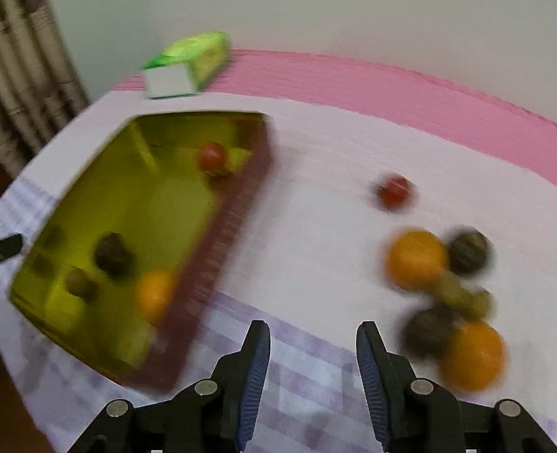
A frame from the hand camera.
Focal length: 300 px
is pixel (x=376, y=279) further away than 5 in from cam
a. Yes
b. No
a.
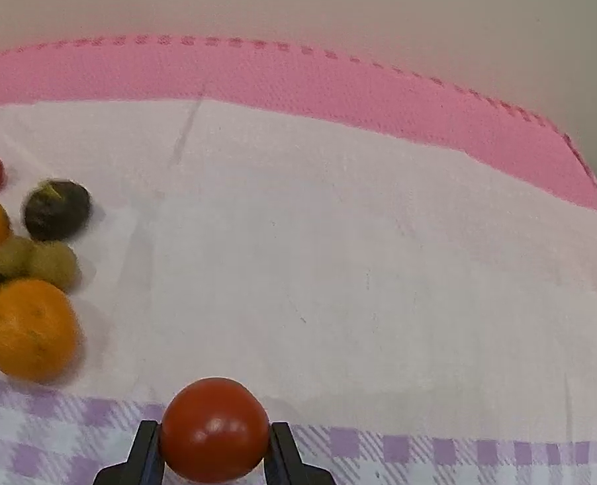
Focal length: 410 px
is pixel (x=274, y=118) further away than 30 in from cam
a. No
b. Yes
a.
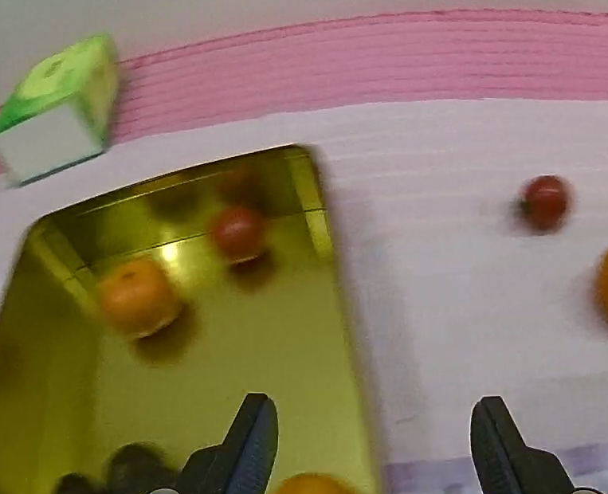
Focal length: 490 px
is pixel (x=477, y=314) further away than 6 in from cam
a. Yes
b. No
a.
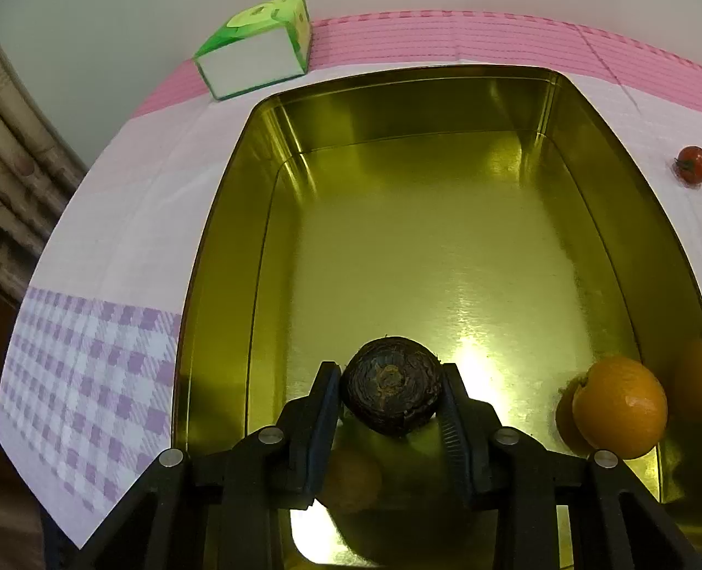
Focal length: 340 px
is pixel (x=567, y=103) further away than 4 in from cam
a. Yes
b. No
a.
